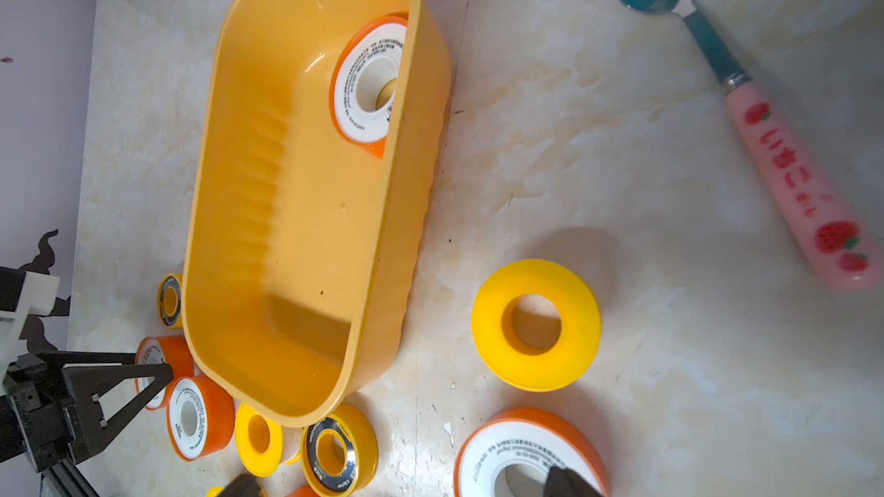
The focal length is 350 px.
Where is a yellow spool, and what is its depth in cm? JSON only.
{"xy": [528, 367], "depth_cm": 16.5}
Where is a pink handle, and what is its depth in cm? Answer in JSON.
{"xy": [789, 172], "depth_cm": 13.1}
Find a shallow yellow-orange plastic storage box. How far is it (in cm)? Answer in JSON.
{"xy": [308, 213], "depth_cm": 28.3}
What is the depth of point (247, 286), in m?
0.288
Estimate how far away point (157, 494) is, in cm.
39.7
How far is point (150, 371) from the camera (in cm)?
31.9
